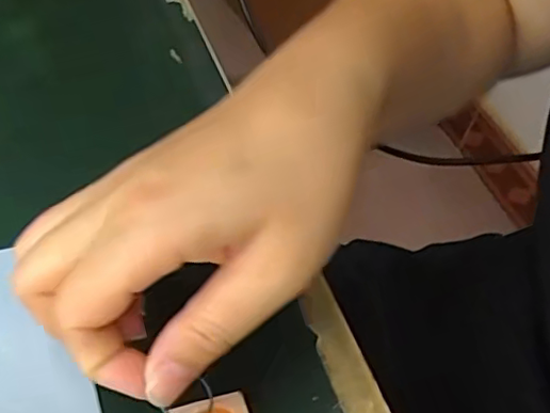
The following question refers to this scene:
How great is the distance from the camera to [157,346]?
20.2 centimetres

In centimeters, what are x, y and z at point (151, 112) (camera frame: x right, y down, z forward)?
(-7.1, -5.4, 35.2)

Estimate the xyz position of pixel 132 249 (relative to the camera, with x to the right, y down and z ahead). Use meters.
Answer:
(-0.042, 0.013, 0.179)

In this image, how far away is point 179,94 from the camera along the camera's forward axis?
1.172 ft

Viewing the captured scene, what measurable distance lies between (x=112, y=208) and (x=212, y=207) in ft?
0.111

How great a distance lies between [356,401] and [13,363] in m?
0.133

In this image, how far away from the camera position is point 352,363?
25.4 centimetres

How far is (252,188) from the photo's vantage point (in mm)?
188

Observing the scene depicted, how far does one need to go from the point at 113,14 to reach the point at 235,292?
0.856 feet

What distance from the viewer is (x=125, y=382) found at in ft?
0.652

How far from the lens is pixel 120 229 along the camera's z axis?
18.4 centimetres

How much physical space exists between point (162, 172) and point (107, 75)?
186 millimetres

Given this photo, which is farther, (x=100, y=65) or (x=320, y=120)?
(x=100, y=65)

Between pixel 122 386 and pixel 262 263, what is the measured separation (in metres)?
0.063

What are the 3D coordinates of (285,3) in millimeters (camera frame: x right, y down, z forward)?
(14, -382, 1202)

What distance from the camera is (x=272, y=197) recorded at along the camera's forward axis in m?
0.191

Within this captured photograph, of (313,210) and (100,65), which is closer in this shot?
(313,210)

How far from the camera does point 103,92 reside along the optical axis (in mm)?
350

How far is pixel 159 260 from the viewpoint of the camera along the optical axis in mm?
183

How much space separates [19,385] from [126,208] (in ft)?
0.306
